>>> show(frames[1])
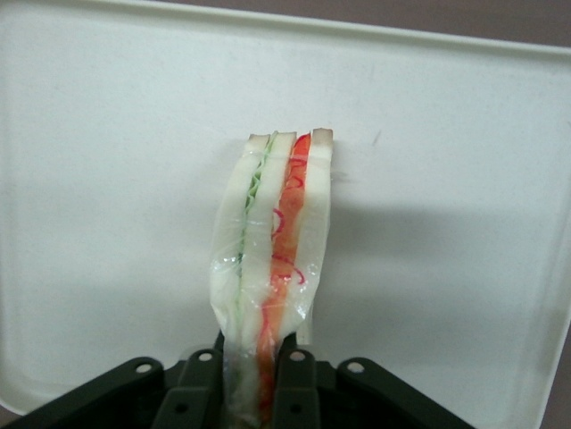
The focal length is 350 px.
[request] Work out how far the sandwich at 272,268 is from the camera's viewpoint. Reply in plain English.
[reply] The sandwich at 272,268 sits about 5.1 in away.
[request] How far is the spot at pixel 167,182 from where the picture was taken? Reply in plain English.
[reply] 8.5 in from the camera.
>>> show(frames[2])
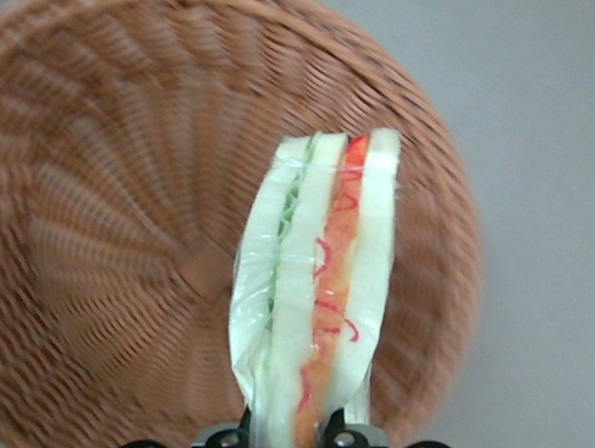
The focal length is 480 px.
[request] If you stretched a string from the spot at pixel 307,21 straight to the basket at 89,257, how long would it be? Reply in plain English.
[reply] I get 7.2 in.
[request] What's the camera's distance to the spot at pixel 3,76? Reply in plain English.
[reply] The camera is 9.4 in from the spot at pixel 3,76.
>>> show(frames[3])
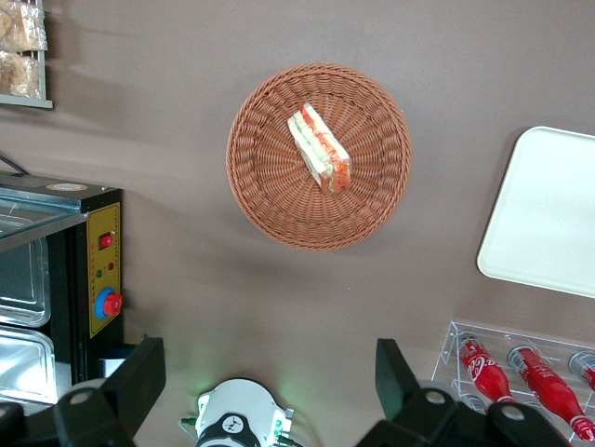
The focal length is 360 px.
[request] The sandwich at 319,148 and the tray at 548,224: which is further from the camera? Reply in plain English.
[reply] The tray is more distant.
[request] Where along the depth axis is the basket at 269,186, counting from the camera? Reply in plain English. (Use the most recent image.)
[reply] Looks like 24.8 in.
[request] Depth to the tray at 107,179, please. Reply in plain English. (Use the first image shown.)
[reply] The camera is 8.4 in from the tray at 107,179.
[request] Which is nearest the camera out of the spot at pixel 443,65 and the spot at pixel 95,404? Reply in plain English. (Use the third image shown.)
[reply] It's the spot at pixel 95,404.
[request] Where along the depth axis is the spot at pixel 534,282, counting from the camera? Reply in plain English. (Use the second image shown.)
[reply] 11.3 in.
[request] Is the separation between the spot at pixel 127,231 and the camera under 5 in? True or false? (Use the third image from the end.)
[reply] False
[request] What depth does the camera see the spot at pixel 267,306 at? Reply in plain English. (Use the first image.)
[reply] 4.9 in from the camera.
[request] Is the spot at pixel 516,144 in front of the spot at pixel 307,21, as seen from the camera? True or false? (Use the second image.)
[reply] False
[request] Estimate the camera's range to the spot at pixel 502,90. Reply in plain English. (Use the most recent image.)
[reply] The spot at pixel 502,90 sits about 22.6 in away.
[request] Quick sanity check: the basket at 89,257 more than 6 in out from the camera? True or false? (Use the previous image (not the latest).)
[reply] True
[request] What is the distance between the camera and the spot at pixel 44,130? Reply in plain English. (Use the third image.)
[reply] Approximately 25.8 in.
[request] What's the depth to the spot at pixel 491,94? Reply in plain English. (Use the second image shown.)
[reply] 10.6 in, roughly.
